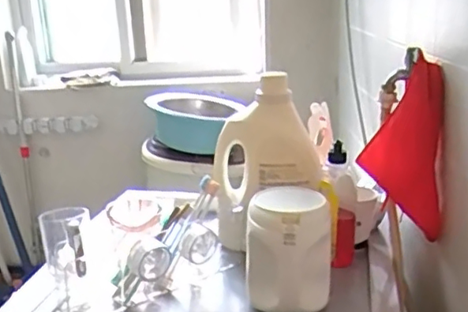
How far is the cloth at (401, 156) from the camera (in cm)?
100.1
